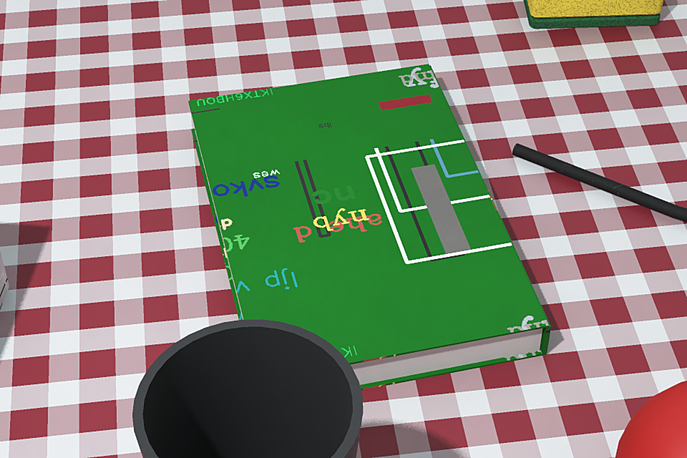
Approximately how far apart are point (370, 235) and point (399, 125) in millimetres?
72

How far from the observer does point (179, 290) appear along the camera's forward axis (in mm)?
585

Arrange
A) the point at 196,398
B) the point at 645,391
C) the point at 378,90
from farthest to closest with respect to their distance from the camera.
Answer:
the point at 378,90 > the point at 645,391 > the point at 196,398

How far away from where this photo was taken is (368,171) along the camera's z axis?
61.1cm

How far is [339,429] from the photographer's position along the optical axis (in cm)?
42.5

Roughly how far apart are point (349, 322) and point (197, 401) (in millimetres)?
125

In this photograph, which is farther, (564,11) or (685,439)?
(564,11)

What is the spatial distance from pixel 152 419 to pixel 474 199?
22.9 cm

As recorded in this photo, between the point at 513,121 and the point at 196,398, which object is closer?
the point at 196,398

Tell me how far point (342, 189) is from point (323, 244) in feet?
0.111

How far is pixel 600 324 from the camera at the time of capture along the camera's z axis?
1.874ft

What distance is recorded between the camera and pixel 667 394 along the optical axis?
47.5cm

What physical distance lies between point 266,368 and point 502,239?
0.177 meters

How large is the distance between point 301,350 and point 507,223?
211 millimetres

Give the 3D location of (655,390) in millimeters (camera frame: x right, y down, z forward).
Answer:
(123, 63, 547)

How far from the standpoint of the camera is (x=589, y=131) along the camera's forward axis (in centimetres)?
65.7

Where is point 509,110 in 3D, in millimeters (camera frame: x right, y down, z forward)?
(80, -57, 668)

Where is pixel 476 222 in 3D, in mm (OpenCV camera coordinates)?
(56, -3, 588)

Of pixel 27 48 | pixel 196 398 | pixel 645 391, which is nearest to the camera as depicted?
pixel 196 398

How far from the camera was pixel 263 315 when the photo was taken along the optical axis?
55.1 centimetres

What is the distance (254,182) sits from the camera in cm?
60.6

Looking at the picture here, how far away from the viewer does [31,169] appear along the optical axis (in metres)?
0.639
